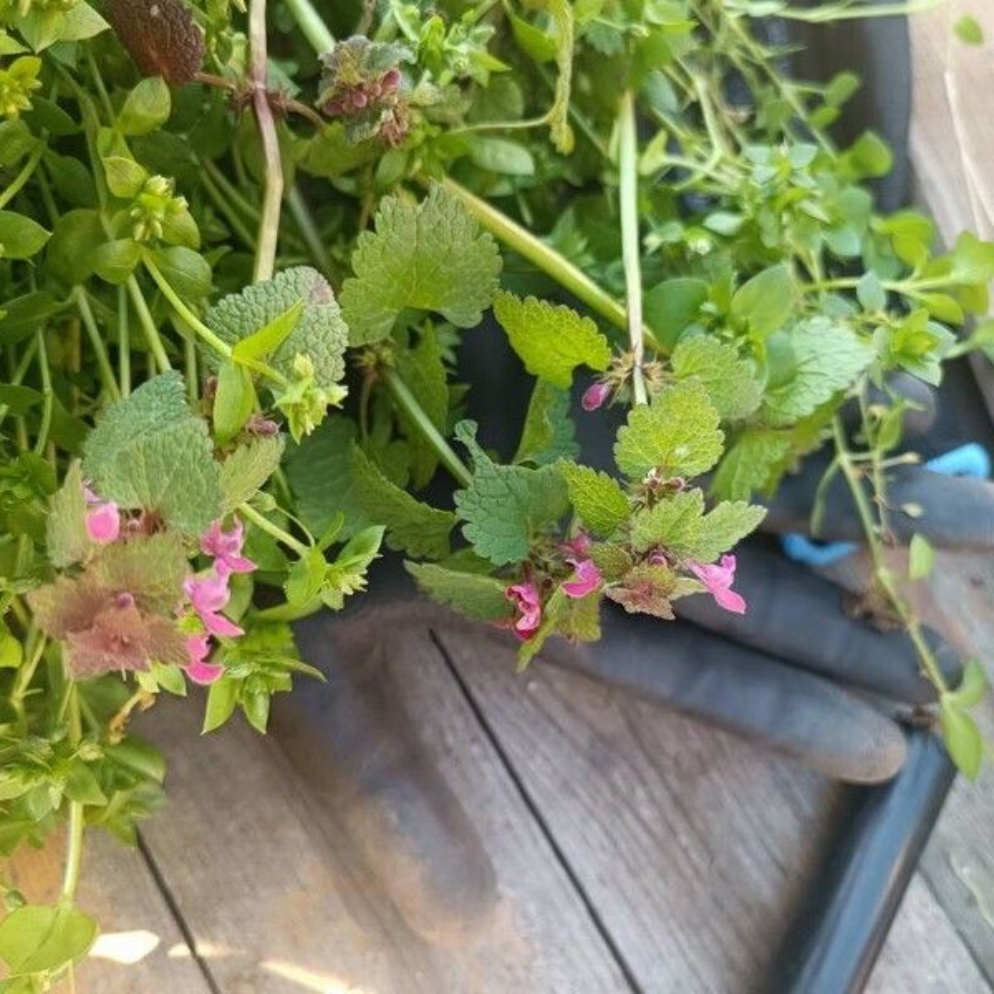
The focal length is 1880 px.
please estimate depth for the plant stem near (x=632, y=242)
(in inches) 17.2 in
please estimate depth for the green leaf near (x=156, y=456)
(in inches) 13.4 in
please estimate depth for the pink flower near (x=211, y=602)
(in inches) 14.1 in
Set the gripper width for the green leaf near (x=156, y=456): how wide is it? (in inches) 1.1 in
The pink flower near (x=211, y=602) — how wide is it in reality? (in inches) 0.3 in
